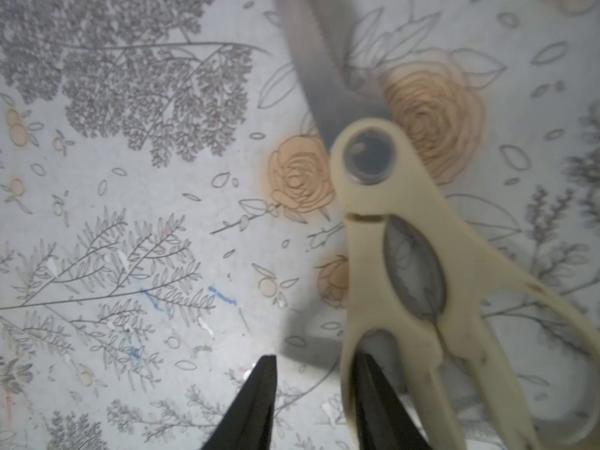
Q1. quick check: the surface at <224, 106> or the surface at <145, 343> closer to cam?
A1. The surface at <224, 106>.

Q2. Along the viewing direction, how far away is the surface at <529, 74>? Roughly is fine.
A2. 0.07 m.

Q3. What is the true 3D distance from the surface at <478, 365> to the surface at <529, 74>? Roughly is fine.
A3. 0.09 m.

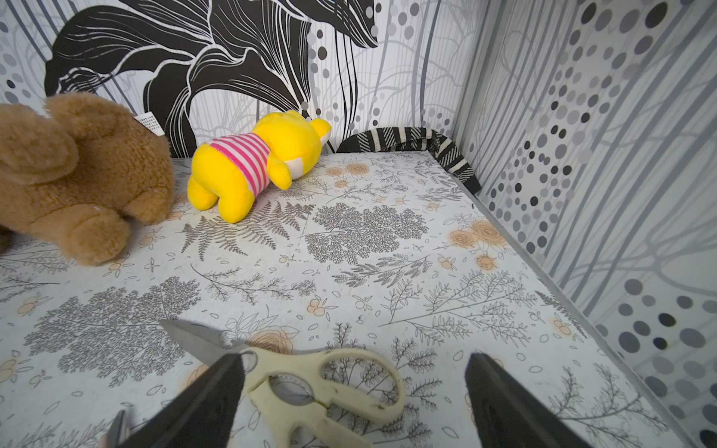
Q4. quick check: the surface at <199, 424> or the surface at <93, 135> closer to cam?
A4. The surface at <199, 424>.

Q5. Along the viewing direction, how far away is the surface at <466, 278>? Roughly is fine.
A5. 0.26 m.

Q6. What is the true 3D distance from the surface at <478, 269> to the surface at <466, 278>? Roughly is fine.
A6. 0.02 m.

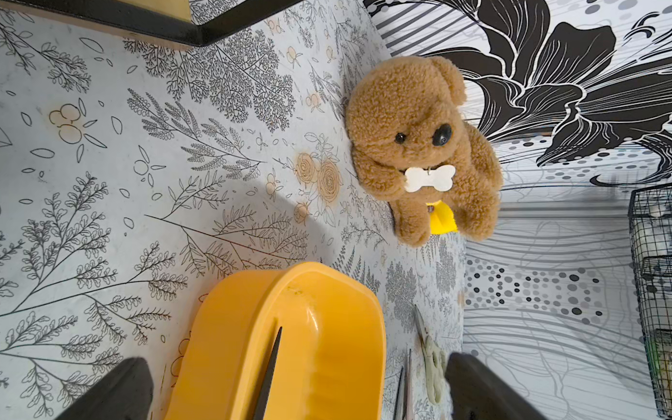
Q7. quick check: the surface at <213, 352> or the surface at <433, 262> closer to cam?
A7. The surface at <213, 352>.

Q8. Along the viewing direction, how far away is the surface at <238, 156>? Roughly is fine.
A8. 0.23 m.

Q9. What is the true 3D distance from the surface at <61, 22> to the surface at <433, 262>? Roughly is fine.
A9. 0.61 m.

